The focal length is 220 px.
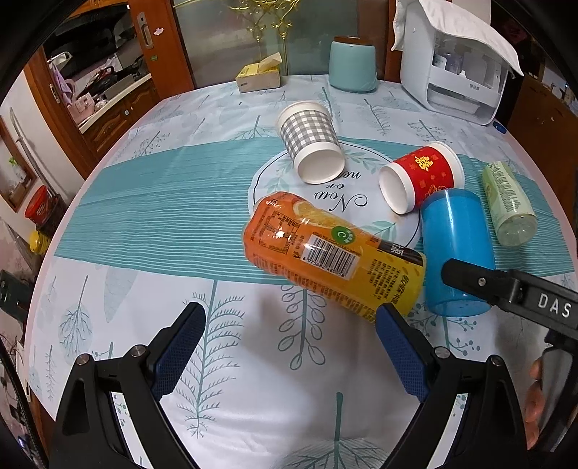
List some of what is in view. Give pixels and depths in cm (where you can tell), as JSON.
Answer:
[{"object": "red paper cup", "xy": [421, 176], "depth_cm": 17.4}, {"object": "grey checked paper cup", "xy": [310, 140], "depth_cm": 20.5}, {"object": "orange drink bottle", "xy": [332, 253], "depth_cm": 13.5}, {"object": "white appliance", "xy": [454, 61]}, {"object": "teal canister", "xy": [352, 64], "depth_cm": 34.1}, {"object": "yellow tissue box", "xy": [258, 75], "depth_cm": 40.4}]

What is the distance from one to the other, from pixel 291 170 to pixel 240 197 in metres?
0.07

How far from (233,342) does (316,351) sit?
67 mm

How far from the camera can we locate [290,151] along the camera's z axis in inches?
8.92

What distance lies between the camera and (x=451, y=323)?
151 millimetres

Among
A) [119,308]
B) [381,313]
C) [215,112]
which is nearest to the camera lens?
[381,313]

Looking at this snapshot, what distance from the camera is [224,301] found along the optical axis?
0.18m

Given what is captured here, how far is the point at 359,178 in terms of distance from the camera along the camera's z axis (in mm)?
245

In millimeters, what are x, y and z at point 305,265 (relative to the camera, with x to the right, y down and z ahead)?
(12, 13, 140)

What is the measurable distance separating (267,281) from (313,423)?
0.12 m

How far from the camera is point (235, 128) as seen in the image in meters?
0.33

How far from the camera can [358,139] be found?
11.53 inches

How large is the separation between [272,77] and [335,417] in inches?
23.49

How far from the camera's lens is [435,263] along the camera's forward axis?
0.501 feet

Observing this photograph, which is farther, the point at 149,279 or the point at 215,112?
the point at 215,112

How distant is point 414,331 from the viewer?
0.260ft

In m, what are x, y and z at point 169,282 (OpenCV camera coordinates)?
(-0.116, 0.037, 0.196)

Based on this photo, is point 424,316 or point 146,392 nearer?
point 146,392
